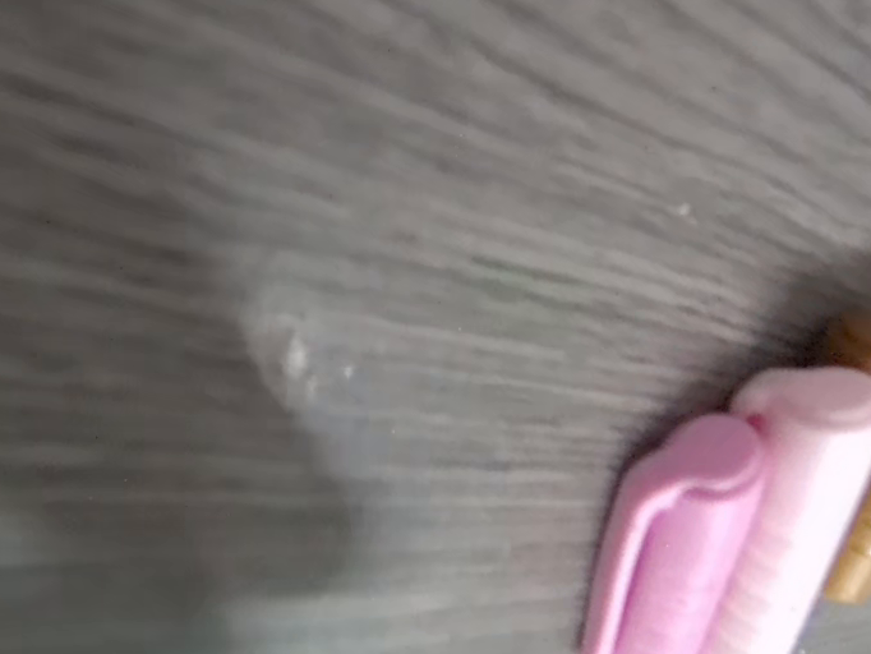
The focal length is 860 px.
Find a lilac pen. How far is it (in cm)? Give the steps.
Pixel: (686, 500)
Endpoints: (604, 539), (724, 586)
Apparent span = sqrt((724 - 604)^2 + (586 - 539)^2) = 129 px
Real span ≈ 1.7 cm
Distance from the camera = focal length * real span / apparent span = 860 * 1.7 / 129 = 11.3 cm
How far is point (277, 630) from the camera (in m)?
0.099
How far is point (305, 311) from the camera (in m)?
0.073
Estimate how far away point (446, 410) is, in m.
0.089
